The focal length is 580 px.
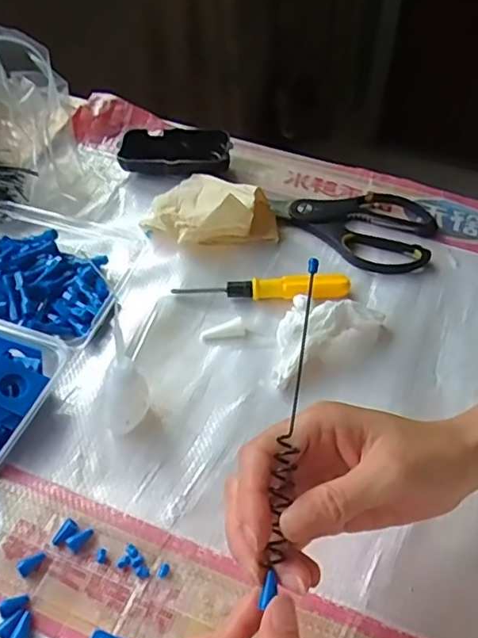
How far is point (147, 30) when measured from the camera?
1467 millimetres

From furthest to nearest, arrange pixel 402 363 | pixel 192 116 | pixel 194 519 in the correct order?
pixel 192 116
pixel 402 363
pixel 194 519

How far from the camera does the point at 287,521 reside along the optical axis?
0.879 feet

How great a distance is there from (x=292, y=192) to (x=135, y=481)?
0.323 meters

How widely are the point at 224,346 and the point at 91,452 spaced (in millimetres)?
124

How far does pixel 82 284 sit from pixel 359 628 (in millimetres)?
317

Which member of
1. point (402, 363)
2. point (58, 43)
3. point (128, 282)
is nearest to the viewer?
point (402, 363)

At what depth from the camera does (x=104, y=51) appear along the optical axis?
148.6 cm

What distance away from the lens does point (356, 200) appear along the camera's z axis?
0.555 meters

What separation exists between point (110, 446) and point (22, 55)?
1.379 feet

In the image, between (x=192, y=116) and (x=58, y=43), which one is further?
(x=192, y=116)

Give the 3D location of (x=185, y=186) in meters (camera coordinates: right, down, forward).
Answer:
(-0.052, -0.129, 0.565)

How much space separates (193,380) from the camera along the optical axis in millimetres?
439

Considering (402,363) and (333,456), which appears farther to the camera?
(402,363)

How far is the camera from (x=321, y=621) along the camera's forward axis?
33.5 cm

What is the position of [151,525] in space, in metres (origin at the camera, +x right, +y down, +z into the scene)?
(-0.054, 0.127, 0.371)

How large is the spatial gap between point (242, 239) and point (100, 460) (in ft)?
0.745

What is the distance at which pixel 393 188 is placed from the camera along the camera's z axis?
1.915ft

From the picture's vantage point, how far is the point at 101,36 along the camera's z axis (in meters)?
1.459

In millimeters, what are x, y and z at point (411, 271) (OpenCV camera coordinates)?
(153, -42, 507)

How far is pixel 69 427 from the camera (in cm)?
41.8

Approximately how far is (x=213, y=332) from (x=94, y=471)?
133 mm

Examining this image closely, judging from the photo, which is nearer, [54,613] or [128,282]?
[54,613]
